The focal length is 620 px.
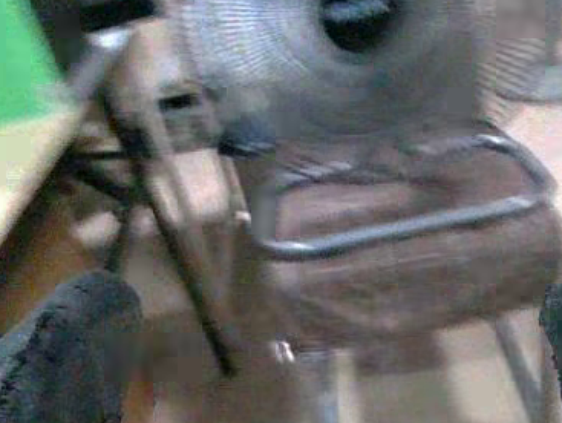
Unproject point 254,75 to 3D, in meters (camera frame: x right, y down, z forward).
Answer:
(-0.031, -0.165, 0.777)

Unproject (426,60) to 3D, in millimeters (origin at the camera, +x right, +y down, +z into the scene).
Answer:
(169, -174, 729)

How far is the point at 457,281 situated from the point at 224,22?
424 millimetres

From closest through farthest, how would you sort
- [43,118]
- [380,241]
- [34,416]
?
[34,416] → [43,118] → [380,241]

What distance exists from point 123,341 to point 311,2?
0.670m

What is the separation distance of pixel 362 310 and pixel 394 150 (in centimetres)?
26.0

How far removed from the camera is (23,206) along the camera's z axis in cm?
50.2

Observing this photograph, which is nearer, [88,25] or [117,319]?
[117,319]

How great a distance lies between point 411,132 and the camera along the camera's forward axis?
814mm

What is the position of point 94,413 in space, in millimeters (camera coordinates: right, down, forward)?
(-24, 26, 79)

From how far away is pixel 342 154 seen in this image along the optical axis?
0.957 m

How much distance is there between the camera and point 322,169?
97.0cm

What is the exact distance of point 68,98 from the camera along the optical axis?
0.667 meters

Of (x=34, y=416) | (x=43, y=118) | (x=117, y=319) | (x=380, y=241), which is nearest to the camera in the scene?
(x=34, y=416)

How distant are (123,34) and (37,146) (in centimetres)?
37.7

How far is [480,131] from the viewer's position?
92.2 cm

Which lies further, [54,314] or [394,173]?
[394,173]

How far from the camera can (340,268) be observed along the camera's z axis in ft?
2.604

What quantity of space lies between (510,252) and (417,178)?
0.197 meters

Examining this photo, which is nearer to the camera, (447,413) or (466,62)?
(466,62)

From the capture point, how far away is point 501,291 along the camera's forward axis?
77.1cm

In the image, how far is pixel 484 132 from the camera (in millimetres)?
923

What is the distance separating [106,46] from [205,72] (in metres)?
0.153
